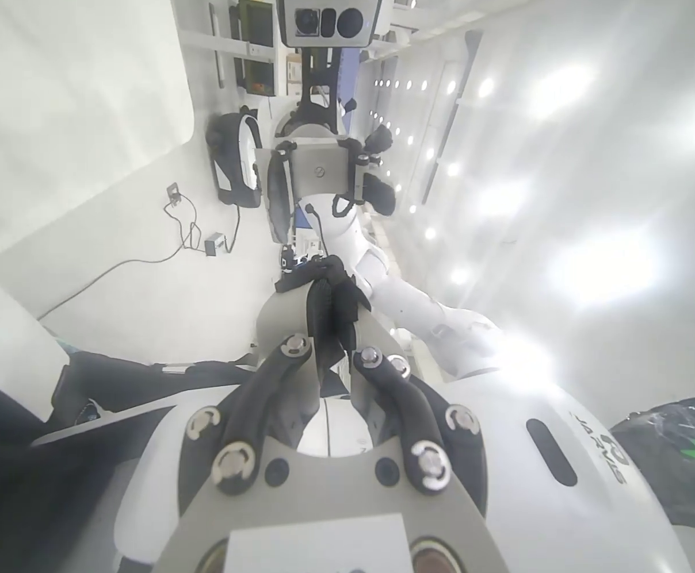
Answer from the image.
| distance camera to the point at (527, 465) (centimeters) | 30.2 |
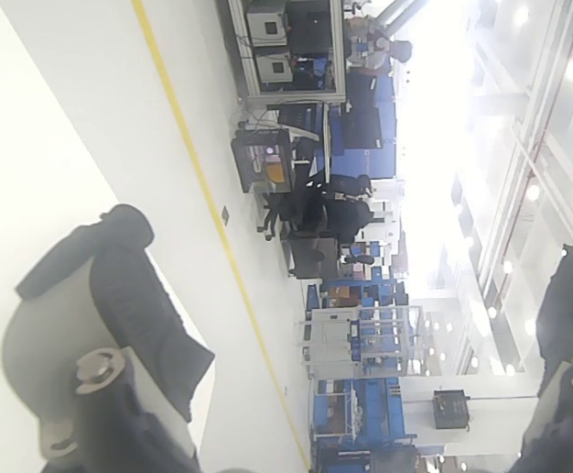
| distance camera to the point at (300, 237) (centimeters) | 447.0 |
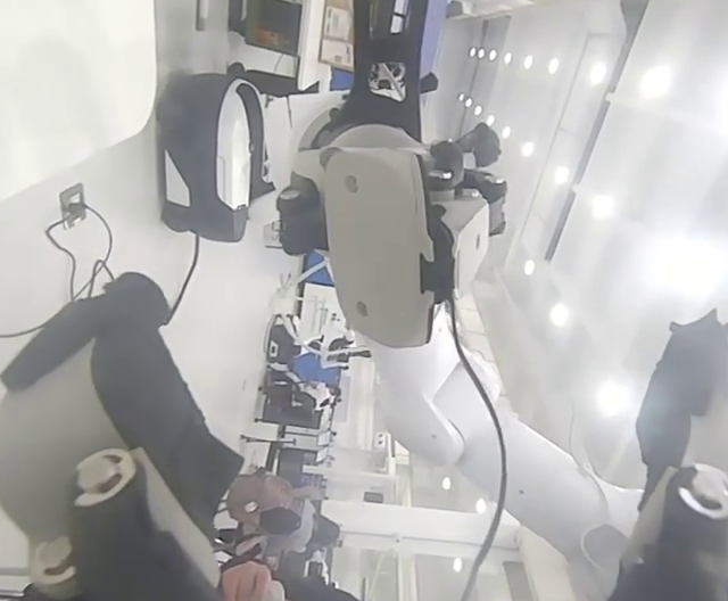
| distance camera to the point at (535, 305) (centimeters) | 635.8 |
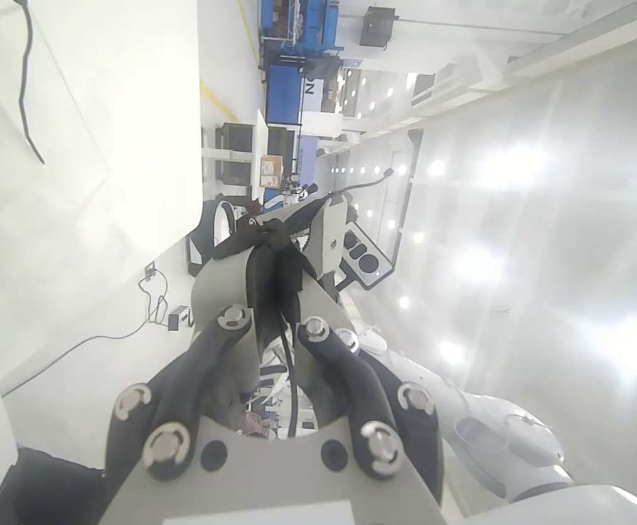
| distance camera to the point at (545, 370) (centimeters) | 408.5 |
